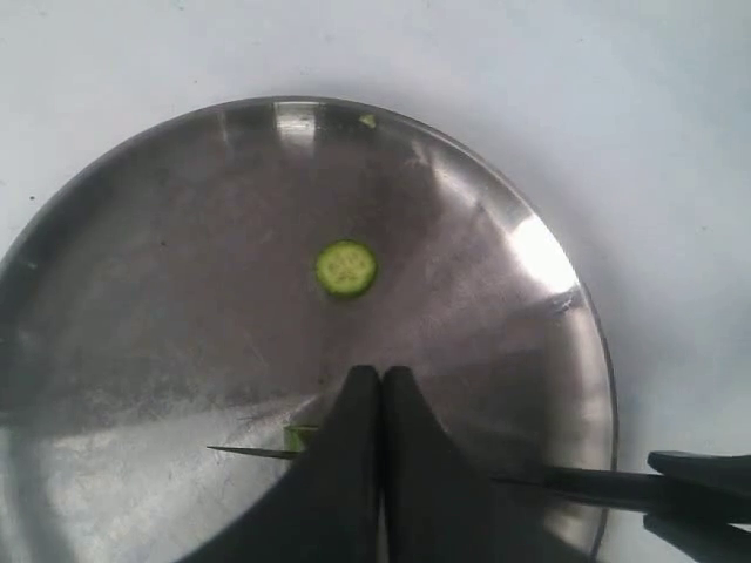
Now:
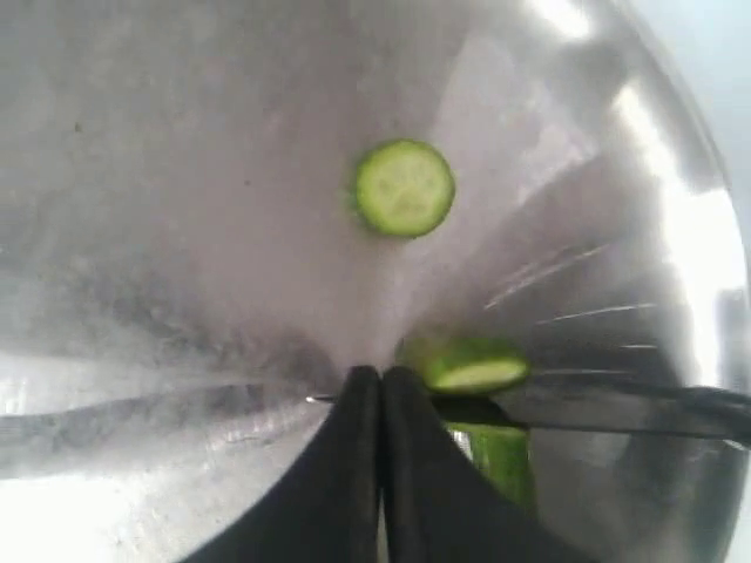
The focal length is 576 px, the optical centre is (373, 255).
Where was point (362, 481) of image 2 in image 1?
on the gripper
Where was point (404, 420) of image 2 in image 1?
on the gripper
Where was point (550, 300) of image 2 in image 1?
[450, 335]
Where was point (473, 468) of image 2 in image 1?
on the gripper
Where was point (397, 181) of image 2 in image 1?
[339, 263]
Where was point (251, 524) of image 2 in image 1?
on the gripper
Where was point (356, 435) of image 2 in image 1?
on the gripper
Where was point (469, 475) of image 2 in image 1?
on the gripper
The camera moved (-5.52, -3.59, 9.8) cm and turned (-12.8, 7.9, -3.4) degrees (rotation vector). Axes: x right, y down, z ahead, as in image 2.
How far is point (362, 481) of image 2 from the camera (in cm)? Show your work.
In image 1: it moves with the camera, so can't triangulate
Depth ≈ 7.6 cm
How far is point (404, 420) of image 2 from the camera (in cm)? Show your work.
In image 1: it moves with the camera, so can't triangulate
Depth ≈ 9.2 cm
